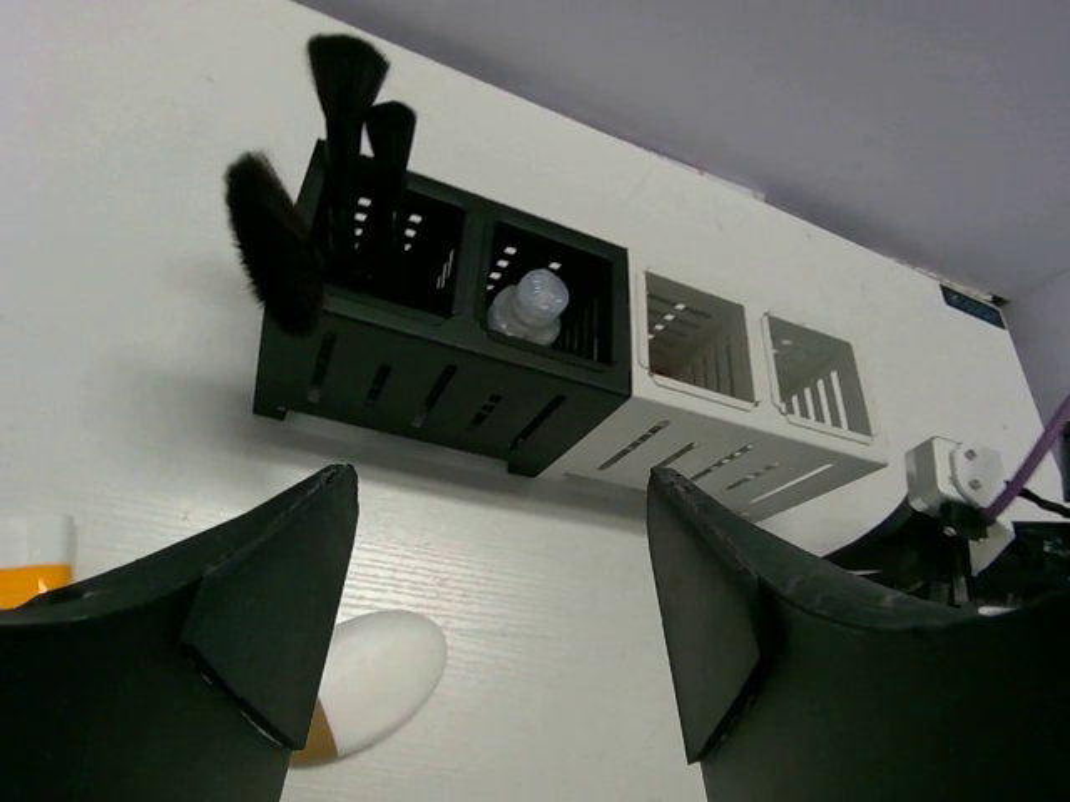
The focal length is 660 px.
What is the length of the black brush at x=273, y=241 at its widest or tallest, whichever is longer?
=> ~8 centimetres
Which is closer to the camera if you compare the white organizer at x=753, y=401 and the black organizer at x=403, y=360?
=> the black organizer
